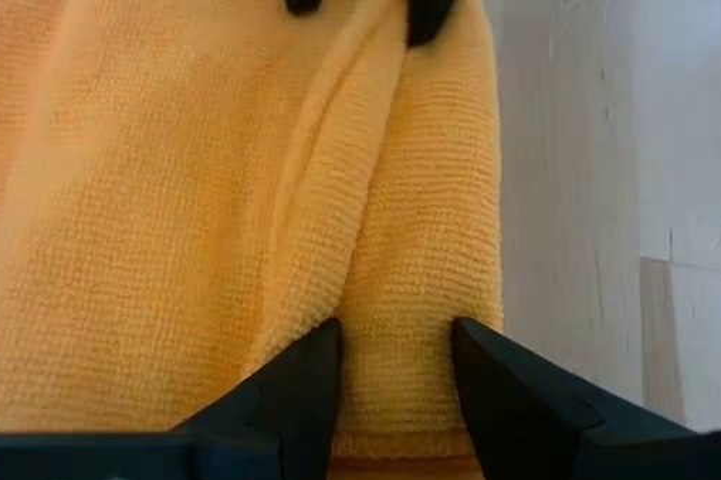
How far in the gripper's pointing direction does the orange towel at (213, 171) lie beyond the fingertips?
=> around 3.0 cm
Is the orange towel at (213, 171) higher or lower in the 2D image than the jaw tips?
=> higher
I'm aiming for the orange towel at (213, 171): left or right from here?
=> left
